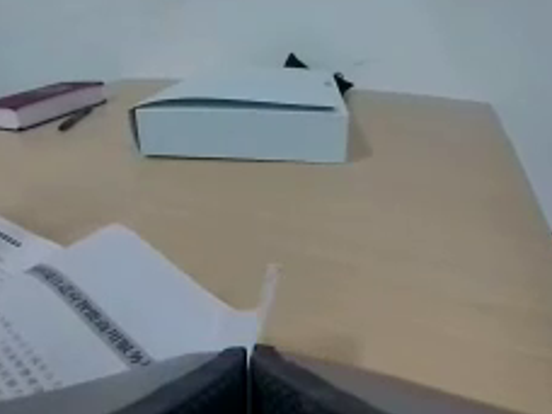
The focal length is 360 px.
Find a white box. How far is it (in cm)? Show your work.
Position in the image: (269, 112)
Opposite edges: (131, 115), (347, 115)
Size in the image = 347 - 131 = 216 px
Actual size ≈ 23.8 cm
Distance from the camera = focal length × actual size / size in the image = 360 × 23.8 / 216 = 39.7 cm
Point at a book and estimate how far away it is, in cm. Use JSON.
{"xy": [27, 107], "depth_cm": 58.2}
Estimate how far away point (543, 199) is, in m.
0.66
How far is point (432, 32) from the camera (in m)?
0.66
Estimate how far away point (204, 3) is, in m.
0.87
